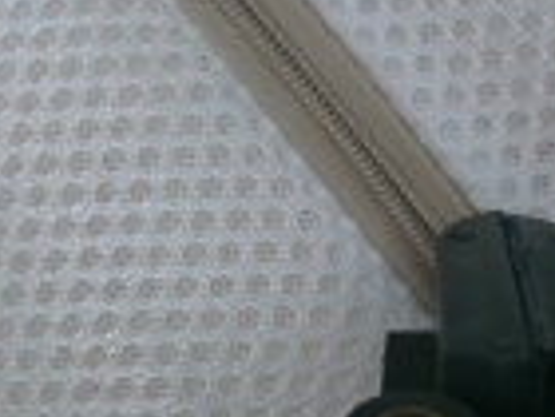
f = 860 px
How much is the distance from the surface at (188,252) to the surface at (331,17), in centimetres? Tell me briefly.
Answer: Best guess: 4.1 cm.
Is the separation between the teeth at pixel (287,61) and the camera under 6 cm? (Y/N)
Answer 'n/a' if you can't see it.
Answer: N.
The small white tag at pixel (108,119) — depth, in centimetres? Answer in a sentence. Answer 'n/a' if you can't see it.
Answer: n/a
